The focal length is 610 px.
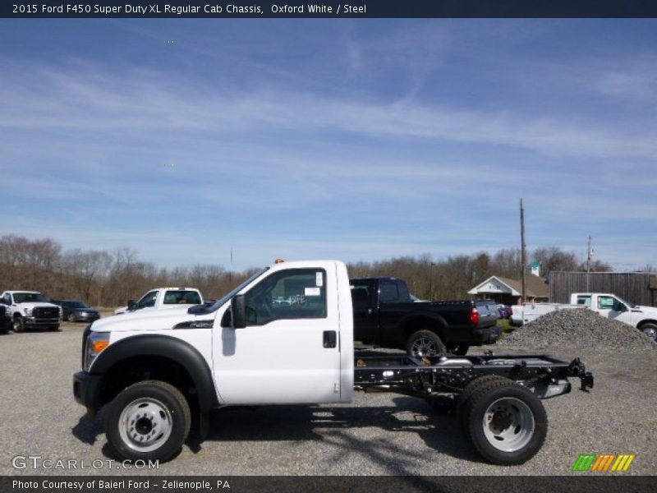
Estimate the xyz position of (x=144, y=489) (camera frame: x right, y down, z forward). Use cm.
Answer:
(-163, 214, 539)

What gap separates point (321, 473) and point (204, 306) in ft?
7.78

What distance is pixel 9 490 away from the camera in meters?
5.31

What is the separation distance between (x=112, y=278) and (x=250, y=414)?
6565 cm

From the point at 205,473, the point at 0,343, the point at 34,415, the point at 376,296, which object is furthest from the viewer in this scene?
the point at 0,343

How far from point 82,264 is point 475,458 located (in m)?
72.0

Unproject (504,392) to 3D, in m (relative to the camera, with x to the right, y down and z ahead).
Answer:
(1.79, 1.48, 6.20)

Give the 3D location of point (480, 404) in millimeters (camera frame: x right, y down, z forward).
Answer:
(1525, 1582, 6117)

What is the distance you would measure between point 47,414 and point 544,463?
253 inches

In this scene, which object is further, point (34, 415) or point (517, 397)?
point (34, 415)

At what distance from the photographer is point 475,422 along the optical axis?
609cm

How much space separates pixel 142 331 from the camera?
627 cm

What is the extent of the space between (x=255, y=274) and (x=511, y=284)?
186 ft

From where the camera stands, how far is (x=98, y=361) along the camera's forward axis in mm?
6184

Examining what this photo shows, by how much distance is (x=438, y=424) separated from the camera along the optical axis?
774 cm

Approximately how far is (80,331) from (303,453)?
24.3m

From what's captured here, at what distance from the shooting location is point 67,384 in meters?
11.0

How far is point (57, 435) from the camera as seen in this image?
7246mm

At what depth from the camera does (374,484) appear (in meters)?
5.50

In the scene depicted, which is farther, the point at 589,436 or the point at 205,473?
the point at 589,436

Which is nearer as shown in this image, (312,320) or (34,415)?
(312,320)

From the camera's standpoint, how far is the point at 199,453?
6457 millimetres

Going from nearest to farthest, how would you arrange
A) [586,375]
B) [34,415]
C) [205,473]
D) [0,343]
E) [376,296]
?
[205,473], [586,375], [34,415], [376,296], [0,343]
